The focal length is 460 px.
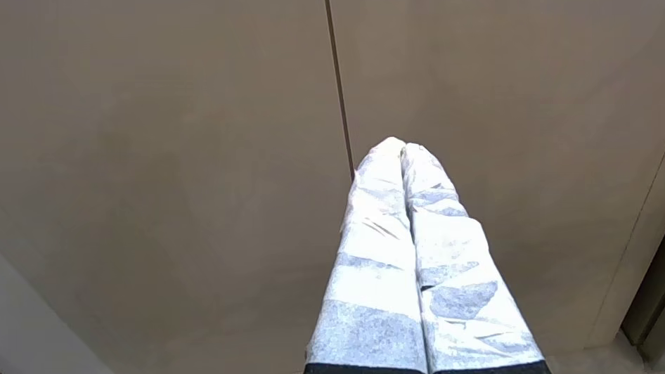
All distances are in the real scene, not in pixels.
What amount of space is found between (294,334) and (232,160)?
1.385ft

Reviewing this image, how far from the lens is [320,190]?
0.650 m

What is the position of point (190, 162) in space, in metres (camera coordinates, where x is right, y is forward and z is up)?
(-0.182, 0.601, 0.032)

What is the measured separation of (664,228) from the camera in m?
0.762

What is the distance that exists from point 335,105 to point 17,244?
497mm

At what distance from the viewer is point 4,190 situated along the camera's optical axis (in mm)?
605

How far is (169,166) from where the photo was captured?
0.603 m

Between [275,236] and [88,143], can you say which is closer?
[88,143]

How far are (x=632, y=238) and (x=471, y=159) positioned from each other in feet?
1.272

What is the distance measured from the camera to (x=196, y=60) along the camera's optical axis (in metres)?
0.511

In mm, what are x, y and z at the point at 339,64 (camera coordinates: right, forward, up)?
(8, 527, 142)

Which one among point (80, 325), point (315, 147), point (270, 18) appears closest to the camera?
point (270, 18)

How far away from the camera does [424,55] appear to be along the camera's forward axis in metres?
0.526

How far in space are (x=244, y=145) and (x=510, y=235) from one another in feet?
1.490

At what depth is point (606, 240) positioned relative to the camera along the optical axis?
77.2 cm

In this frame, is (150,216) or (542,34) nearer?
(542,34)

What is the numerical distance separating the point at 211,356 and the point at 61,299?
0.289 meters

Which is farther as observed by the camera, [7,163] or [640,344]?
[640,344]

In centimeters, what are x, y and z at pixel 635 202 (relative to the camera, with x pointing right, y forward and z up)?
(49.6, 71.8, -2.6)

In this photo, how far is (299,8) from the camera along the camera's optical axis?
48.2 centimetres

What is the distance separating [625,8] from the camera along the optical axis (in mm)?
505

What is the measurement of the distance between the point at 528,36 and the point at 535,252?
1.342ft

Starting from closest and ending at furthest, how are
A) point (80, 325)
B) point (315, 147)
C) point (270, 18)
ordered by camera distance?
1. point (270, 18)
2. point (315, 147)
3. point (80, 325)
